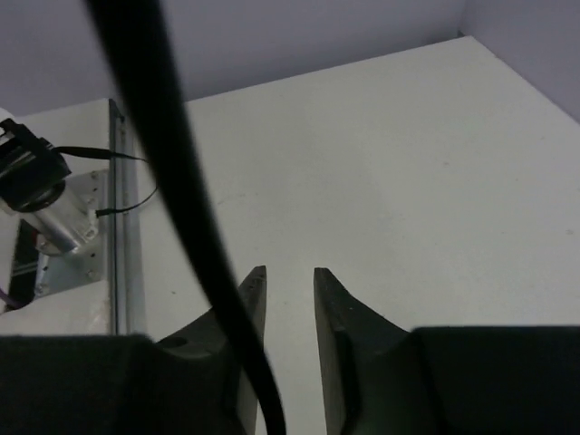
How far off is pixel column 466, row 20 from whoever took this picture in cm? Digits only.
73.4
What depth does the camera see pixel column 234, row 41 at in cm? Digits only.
63.9
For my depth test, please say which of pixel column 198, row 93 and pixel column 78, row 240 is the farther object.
pixel column 198, row 93
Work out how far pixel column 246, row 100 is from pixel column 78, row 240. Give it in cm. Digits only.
36.2
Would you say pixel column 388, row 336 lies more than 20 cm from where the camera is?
no
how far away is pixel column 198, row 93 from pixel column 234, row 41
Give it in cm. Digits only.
12.2
